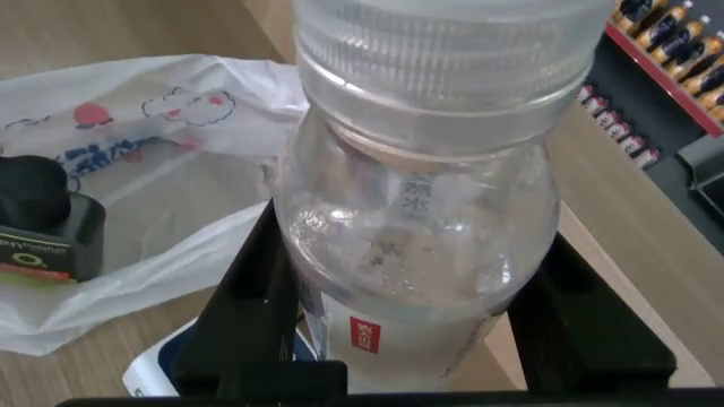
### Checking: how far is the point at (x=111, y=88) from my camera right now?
32.1 centimeters

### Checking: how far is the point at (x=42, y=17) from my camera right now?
34.8 centimeters

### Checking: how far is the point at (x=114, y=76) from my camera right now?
31.7 centimeters

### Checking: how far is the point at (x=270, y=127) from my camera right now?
37.7 centimeters

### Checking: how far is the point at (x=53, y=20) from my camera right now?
35.1 centimeters

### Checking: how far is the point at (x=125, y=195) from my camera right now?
35.2 centimeters

